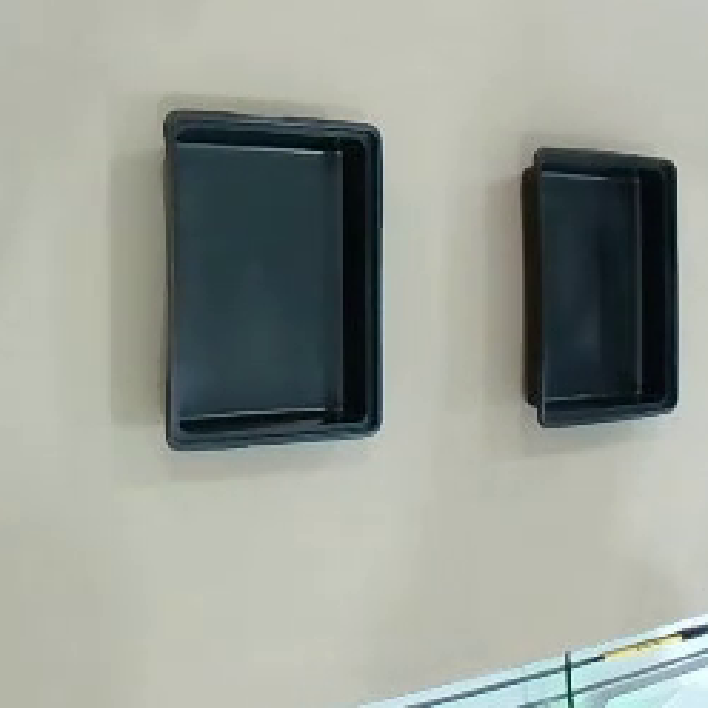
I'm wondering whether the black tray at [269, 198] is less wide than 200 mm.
yes
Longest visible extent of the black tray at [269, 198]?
I'd guess 187 mm.
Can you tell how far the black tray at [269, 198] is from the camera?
608 mm from the camera.
